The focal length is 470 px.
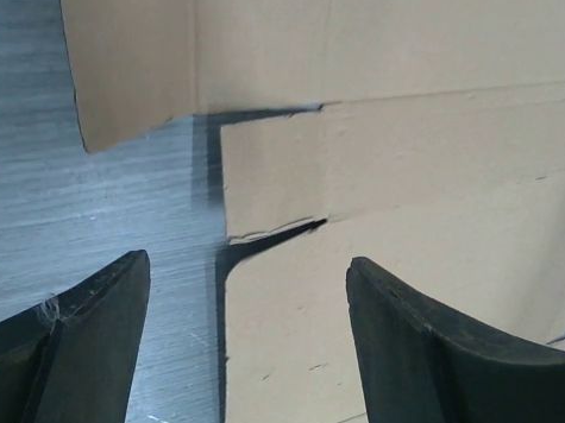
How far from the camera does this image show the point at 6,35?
0.503 ft

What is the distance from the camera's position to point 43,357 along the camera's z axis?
7.4 cm

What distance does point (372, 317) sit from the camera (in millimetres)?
119

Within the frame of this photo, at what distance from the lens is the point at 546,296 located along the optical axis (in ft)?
1.292

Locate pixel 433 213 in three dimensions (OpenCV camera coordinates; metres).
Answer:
(0.090, 0.001, 0.287)

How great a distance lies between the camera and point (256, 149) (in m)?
0.215

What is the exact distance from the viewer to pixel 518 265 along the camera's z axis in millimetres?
355

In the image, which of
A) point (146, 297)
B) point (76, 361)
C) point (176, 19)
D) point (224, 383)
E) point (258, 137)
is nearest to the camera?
point (76, 361)

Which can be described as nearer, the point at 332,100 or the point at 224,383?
the point at 332,100

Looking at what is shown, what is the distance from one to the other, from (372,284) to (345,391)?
24.1 centimetres

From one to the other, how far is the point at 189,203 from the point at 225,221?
0.071 ft

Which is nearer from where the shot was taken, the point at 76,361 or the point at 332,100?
the point at 76,361

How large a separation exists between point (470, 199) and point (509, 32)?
0.098 m

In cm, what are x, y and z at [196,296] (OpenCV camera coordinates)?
(-4.5, 4.4, 24.0)

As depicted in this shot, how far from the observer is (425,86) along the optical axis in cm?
24.2

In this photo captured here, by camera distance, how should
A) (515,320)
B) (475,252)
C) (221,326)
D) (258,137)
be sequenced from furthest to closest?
(515,320) → (475,252) → (221,326) → (258,137)

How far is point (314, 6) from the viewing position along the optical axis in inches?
7.75

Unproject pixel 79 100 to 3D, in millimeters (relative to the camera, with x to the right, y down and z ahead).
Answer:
(-78, -43, 173)

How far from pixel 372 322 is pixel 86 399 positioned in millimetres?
69

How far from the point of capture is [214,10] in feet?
0.588

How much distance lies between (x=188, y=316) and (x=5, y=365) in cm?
18.4

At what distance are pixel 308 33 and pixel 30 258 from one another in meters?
0.154

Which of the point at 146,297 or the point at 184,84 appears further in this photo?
the point at 184,84
